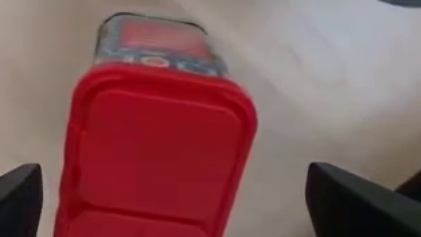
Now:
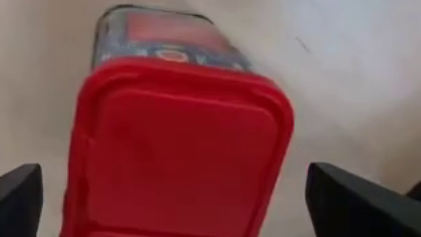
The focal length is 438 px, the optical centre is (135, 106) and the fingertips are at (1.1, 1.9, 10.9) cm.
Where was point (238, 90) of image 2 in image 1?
[209, 93]
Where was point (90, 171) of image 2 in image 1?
[82, 159]
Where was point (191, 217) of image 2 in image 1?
[169, 201]
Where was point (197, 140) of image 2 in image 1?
[173, 134]
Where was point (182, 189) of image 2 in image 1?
[161, 176]
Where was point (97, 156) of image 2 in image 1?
[88, 146]
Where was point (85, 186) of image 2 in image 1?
[78, 171]
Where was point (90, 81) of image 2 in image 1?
[83, 82]
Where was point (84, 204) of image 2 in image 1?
[76, 186]
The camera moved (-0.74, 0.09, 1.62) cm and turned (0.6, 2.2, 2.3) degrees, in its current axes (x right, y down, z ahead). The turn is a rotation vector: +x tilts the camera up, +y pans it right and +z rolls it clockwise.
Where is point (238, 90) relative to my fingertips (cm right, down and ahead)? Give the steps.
In image 1: (209, 93)
Lens distortion: small
With the camera's turn undone = (209, 93) rotated by (-0.6, -2.2, -2.3) degrees = (191, 95)
Disparity in x = 191 - 238 = -47 px
Pixels from centre = 191 - 135 = 56 px
Depth = (focal length · move right - pixels from centre · move ahead) / disparity = (438 · (-0.74) - 56 · 1.62) / (-47) = (-324.12 - 90.72) / (-47) = -414.84 / (-47) = 8.8 cm
Right of the camera = (x - centre x) · depth / focal length = (238 - 135) · 8.8 / 438 = 2.1 cm
Down from the camera = (y - centre y) · depth / focal length = (90 - 106) · 8.8 / 438 = -0.3 cm
From the fingertips = (right, down, depth) - fingertips = (2.1, -0.3, 8.8) - (1.1, 1.9, 10.9) = (1.0, -2.2, -2.1) cm
Between the fingers? no
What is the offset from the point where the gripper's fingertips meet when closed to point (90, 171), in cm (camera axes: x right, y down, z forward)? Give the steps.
In image 1: (82, 159)
Lens distortion: small
With the camera's turn undone = (82, 159) rotated by (-0.6, -2.2, -2.3) degrees = (67, 166)
Disparity in x = 67 - 90 = -23 px
Pixels from centre = 67 - 135 = -68 px
Depth = (focal length · move right - pixels from centre · move ahead) / disparity = (438 · (-0.74) - (-68) · 1.62) / (-23) = (-324.12 - (-110.16)) / (-23) = -213.96 / (-23) = 9.3 cm
Right of the camera = (x - centre x) · depth / focal length = (90 - 135) · 9.3 / 438 = -1.0 cm
Down from the camera = (y - centre y) · depth / focal length = (171 - 106) · 9.3 / 438 = 1.4 cm
From the fingertips = (right, down, depth) - fingertips = (-1.0, 1.4, 9.3) - (1.1, 1.9, 10.9) = (-2.1, -0.5, -1.6) cm
Between the fingers? maybe
